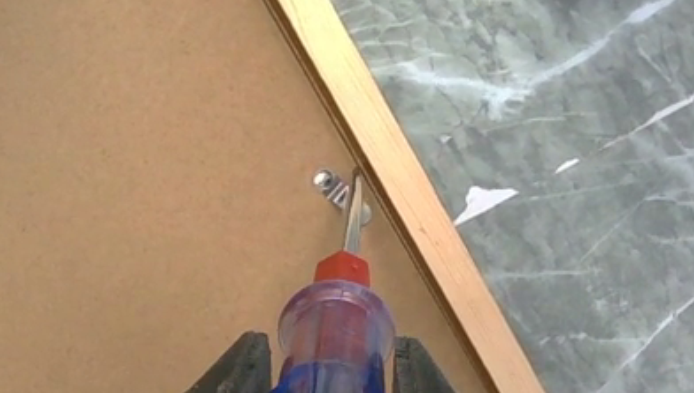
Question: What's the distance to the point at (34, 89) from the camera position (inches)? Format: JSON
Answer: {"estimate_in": 8.7}

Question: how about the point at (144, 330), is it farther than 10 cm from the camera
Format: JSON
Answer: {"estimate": true}

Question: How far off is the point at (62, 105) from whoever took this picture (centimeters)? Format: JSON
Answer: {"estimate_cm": 22.3}

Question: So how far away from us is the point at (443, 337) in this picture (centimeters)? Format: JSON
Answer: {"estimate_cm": 25.7}

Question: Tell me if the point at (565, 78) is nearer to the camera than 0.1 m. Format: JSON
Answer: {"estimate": false}

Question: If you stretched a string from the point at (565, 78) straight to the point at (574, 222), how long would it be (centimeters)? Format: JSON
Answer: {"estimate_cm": 5.4}

